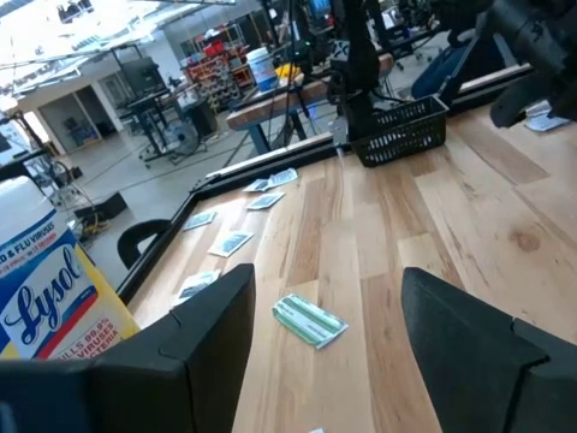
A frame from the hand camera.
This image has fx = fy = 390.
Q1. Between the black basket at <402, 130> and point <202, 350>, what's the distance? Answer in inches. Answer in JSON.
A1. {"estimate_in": 24.3}

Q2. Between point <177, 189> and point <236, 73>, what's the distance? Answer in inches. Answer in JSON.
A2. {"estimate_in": 75.4}

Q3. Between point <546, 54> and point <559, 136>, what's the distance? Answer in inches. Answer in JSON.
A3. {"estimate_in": 6.5}

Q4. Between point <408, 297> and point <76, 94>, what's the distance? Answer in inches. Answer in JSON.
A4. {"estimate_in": 225.5}

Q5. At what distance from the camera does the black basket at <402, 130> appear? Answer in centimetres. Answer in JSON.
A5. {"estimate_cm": 62.5}

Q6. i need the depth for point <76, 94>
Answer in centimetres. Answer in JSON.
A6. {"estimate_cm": 492.4}

